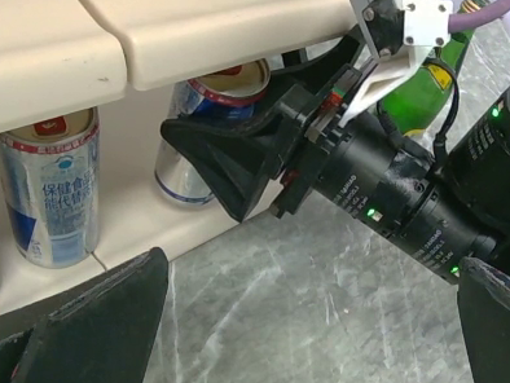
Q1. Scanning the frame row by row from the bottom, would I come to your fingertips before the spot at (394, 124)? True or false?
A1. True.

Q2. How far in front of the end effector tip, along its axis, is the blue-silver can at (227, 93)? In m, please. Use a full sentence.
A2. Looking down the gripper's axis, the fingertips are behind the blue-silver can at (227, 93) by 0.15 m.

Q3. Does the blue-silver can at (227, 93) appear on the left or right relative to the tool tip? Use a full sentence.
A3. The lateral correction needed for the blue-silver can at (227, 93) is to the left.

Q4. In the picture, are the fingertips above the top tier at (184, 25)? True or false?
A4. False.

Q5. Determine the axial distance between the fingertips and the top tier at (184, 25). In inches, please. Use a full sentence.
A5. Ignoring sideways offset, the top tier at (184, 25) is ahead of the fingertips along the tool axis by 5 in.

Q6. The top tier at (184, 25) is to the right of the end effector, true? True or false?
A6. false

